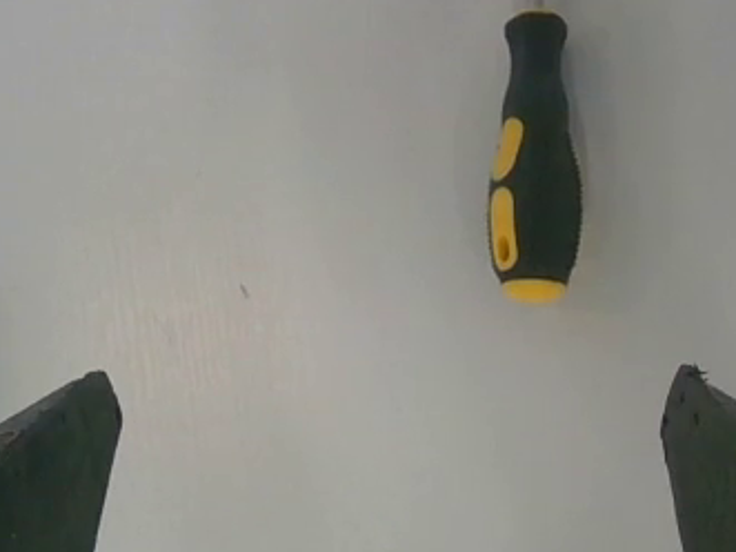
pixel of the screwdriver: <534, 156>
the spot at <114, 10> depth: 0.361 m
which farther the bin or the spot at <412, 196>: No bin in this image
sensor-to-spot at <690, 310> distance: 0.258 m
